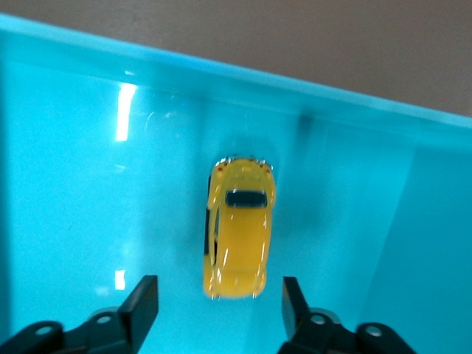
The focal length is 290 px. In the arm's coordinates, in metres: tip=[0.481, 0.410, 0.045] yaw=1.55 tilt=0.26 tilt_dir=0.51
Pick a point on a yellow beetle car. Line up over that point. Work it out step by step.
Yellow beetle car: at (237, 229)
Where the gripper would land: (218, 270)
Gap right in the picture ≈ 0.012 m
Gap up in the picture ≈ 0.028 m
Picture right, in the arm's axes = (cos(yaw), sin(yaw)) = (cos(1.55), sin(1.55)) = (0.021, 1.000)
Picture up, in the arm's axes = (-sin(yaw), cos(yaw)) = (-1.000, 0.021)
Move = gap right · picture right + gap up · picture up = 0.012 · (0.021, 1.000) + 0.028 · (-1.000, 0.021) = (-0.028, 0.013) m
Goal = tip + move = (0.481, 0.410) + (-0.028, 0.013) = (0.453, 0.423) m
Length of the move = √((-0.028)² + 0.013²) = 0.031 m
Lined up already (within 0.02 m)? 0.031 ≥ 0.02, so no
